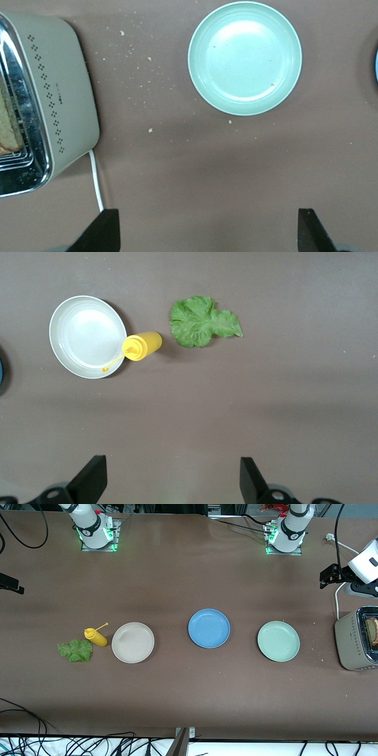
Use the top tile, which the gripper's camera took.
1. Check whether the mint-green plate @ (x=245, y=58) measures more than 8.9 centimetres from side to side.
Yep.
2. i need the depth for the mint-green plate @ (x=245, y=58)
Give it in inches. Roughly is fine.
21
